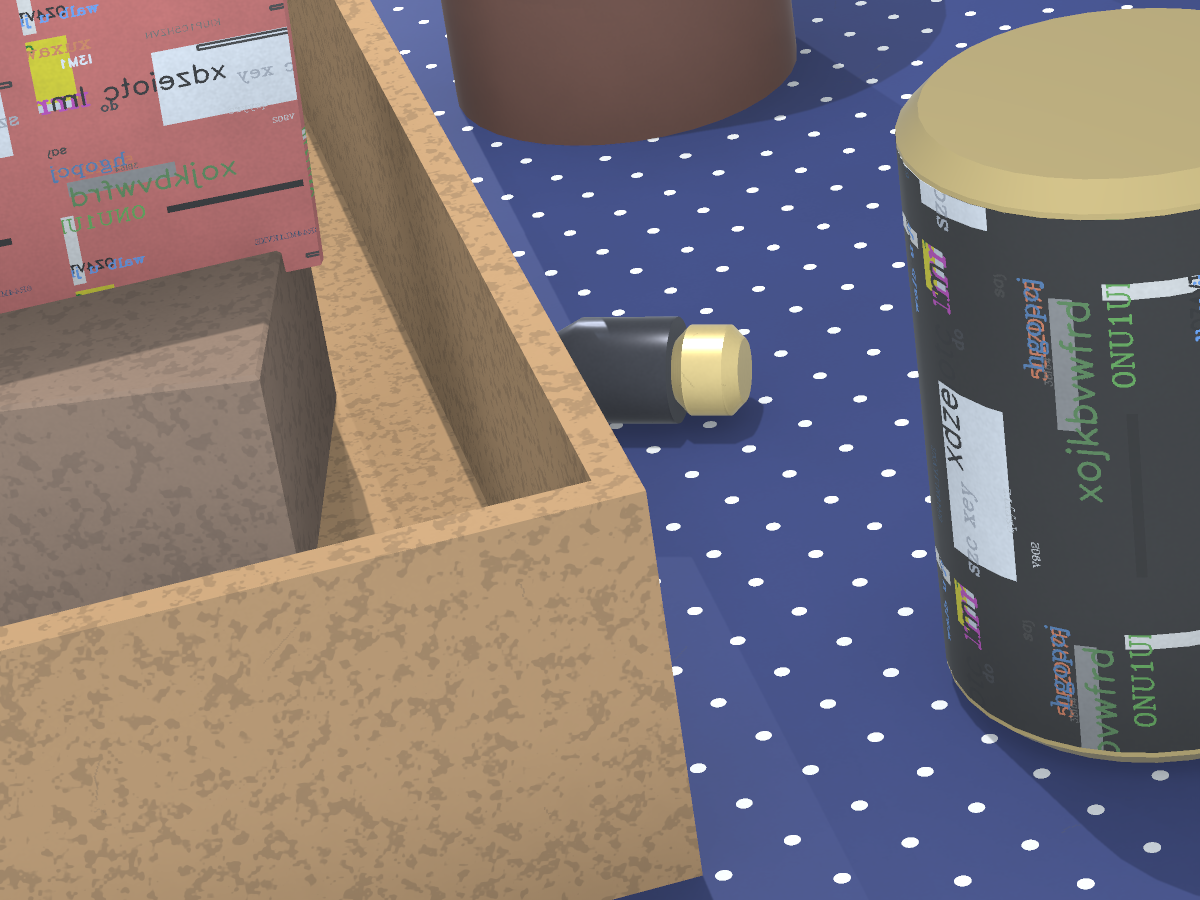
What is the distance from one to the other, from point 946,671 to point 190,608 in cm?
15.4

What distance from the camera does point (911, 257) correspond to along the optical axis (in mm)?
542

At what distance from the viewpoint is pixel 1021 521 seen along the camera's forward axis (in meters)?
0.54

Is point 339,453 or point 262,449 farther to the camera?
point 339,453

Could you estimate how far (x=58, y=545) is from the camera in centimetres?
62.3

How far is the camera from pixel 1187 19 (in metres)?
0.56

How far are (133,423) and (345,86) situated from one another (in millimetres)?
146

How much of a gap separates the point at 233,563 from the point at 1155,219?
204 mm

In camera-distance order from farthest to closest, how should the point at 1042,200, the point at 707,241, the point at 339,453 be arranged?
the point at 707,241, the point at 339,453, the point at 1042,200

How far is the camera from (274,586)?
504 mm

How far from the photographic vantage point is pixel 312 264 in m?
0.66

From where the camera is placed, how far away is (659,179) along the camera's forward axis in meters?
0.79

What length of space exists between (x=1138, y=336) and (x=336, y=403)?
0.24 m

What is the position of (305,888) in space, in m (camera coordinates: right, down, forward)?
(-0.047, 0.071, 0.531)

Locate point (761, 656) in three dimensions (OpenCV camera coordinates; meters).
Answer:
(0.030, 0.038, 0.604)

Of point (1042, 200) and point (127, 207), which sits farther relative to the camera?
point (127, 207)

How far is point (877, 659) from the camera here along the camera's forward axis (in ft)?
1.96
